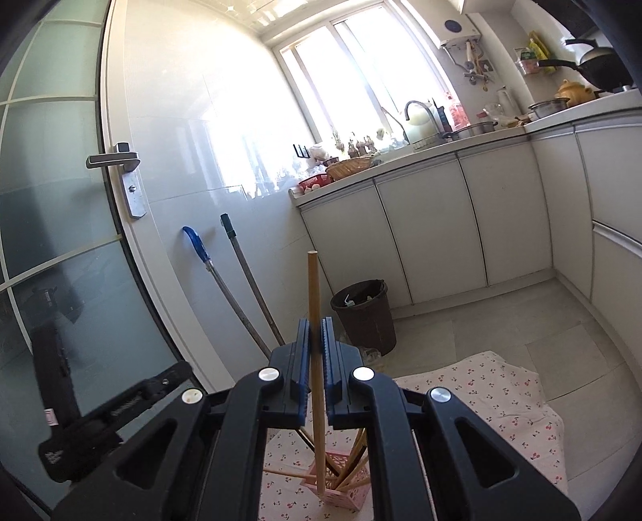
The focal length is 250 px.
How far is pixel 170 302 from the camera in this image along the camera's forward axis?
425mm

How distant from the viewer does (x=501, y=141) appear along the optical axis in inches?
29.51

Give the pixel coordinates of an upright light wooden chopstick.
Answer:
(315,321)

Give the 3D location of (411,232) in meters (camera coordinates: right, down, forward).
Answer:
(0.429, -0.148, 1.061)

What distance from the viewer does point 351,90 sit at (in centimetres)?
148.5

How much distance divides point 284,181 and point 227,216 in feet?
2.042

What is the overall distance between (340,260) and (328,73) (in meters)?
1.487

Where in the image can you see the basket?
(346, 495)

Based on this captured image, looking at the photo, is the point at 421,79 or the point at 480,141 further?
the point at 421,79

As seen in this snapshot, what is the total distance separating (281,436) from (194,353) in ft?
0.941

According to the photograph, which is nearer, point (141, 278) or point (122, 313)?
point (122, 313)

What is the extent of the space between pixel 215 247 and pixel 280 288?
329 mm

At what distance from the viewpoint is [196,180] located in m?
0.690

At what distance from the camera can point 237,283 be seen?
2.497 feet

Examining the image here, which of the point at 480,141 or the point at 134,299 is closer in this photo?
the point at 134,299

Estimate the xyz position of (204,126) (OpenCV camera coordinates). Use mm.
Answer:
(-421, -518, 748)

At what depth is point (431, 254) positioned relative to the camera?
105.9cm

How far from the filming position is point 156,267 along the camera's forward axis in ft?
1.358

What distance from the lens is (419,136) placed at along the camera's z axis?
49.19 inches
